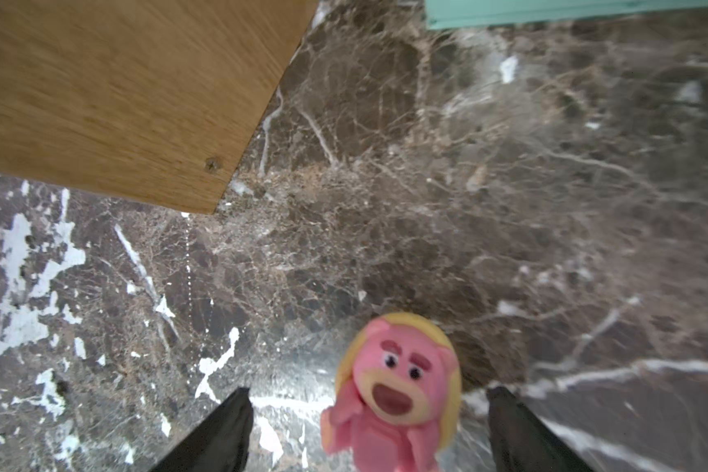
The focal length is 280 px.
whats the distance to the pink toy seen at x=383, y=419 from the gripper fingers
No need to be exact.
1 cm.
